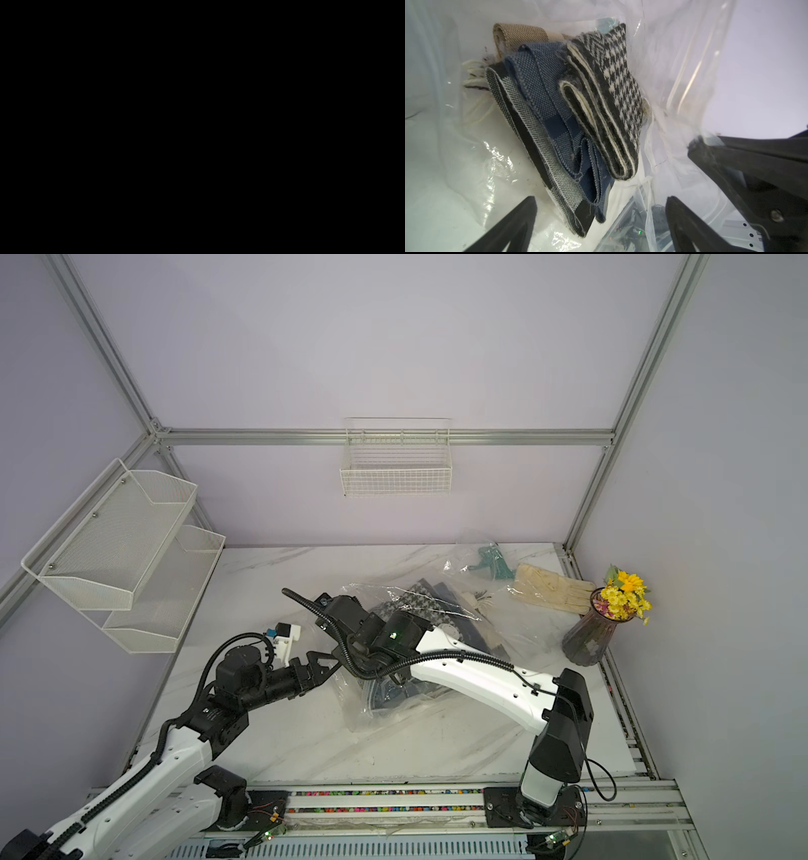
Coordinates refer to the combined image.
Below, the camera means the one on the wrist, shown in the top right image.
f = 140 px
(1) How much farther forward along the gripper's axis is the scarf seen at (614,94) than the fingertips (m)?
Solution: 0.131 meters forward.
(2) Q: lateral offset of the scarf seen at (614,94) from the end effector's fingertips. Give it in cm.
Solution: 1.4 centimeters right.
